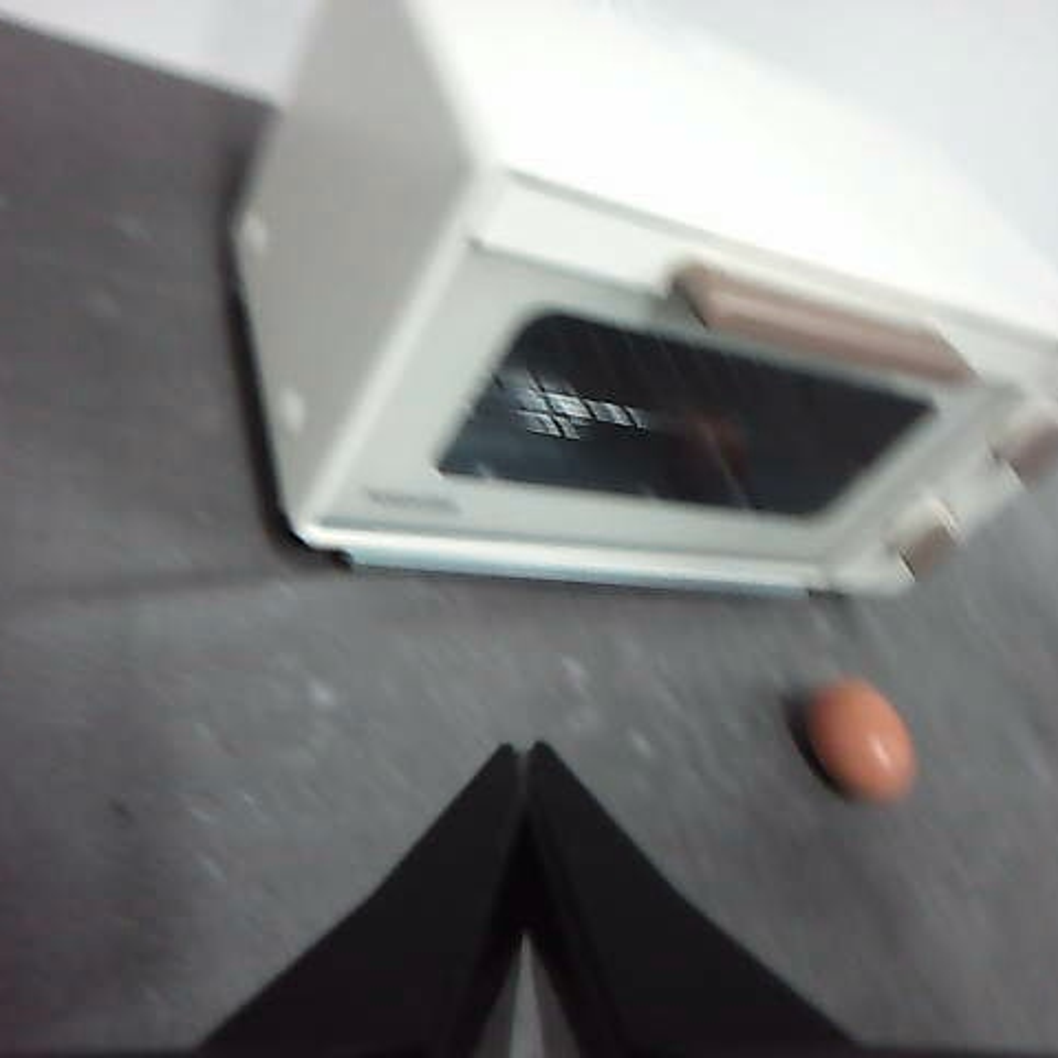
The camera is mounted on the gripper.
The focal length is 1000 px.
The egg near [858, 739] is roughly 1.8 inches across.
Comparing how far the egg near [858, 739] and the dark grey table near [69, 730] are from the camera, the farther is the egg.
